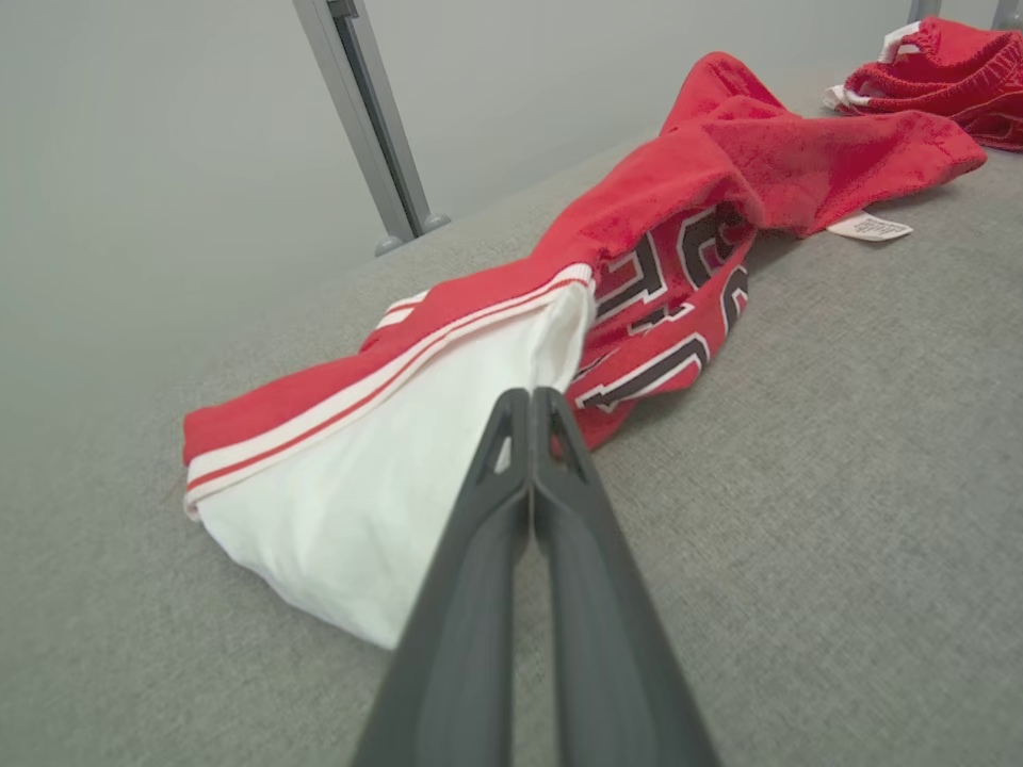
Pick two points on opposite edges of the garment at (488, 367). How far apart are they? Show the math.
Physical size ≈ 29.0 cm
Endpoints: (246, 566), (797, 116)
Size in pixels = √((797 - 246)² + (566 - 116)²) = 711 px
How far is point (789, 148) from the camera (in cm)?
24.2
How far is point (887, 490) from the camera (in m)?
0.164
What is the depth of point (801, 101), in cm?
40.7
